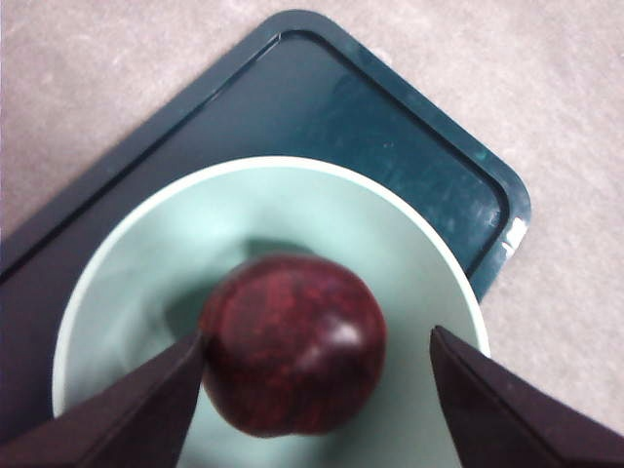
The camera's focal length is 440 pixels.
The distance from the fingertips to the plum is 0.9 centimeters.
